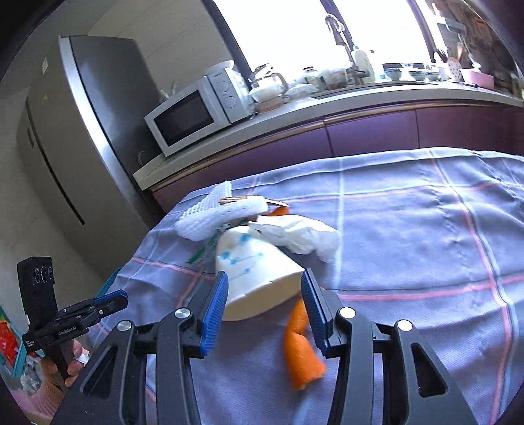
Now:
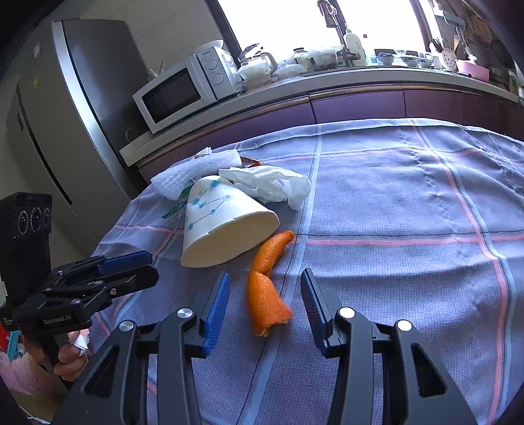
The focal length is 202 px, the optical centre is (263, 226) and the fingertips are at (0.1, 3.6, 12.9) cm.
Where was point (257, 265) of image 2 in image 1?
[293, 325]
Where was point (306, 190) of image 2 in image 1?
[335, 244]
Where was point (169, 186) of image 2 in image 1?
[194, 231]
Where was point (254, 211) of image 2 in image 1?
[289, 273]
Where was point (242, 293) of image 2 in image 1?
[277, 347]
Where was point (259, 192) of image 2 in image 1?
[288, 244]
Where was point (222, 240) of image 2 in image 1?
[258, 300]
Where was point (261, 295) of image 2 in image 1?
[299, 354]
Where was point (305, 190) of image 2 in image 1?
[334, 244]
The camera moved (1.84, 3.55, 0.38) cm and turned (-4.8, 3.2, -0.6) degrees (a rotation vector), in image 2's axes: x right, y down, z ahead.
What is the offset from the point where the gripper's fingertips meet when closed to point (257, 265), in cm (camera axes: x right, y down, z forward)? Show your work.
Match in image 1: (293, 325)
Lens distortion: too large to triangulate
Depth by eye ~ 14.0 cm
Right of the camera = (x - centre x) * depth / focal length = (257 - 263) * 14.0 / 202 = -0.4 cm
Down from the camera = (y - centre y) * depth / focal length = (265 - 226) * 14.0 / 202 = 2.7 cm
From the fingertips = (right, down, depth) - fingertips = (-0.4, 2.7, 14.0) - (0.1, 3.6, 12.9) = (-0.5, -0.9, 1.1) cm
Between the fingers? maybe
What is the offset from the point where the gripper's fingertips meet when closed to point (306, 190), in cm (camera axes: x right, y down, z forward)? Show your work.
Match in image 1: (335, 244)
Lens distortion: small
Corrected for the turn = (335, 244) rotated by (4.8, -3.2, 0.6) degrees = (322, 228)
Disparity in y = 228 - 190 = 38 px
Pixels from centre = 228 - 226 = 2 px
Depth = (focal length * move down - pixels from centre * move ahead) / disparity = (202 * 3.55 - 2 * 0.38) / 38 = (717.1 - 0.76) / 38 = 716.34 / 38 = 18.9 cm
Right of the camera ~ 4.1 cm
Down from the camera ~ -3.5 cm
From the fingertips = (right, down, depth) - fingertips = (4.1, -3.5, 18.9) - (0.1, 3.6, 12.9) = (4.0, -7.1, 6.0) cm
Between the fingers? no
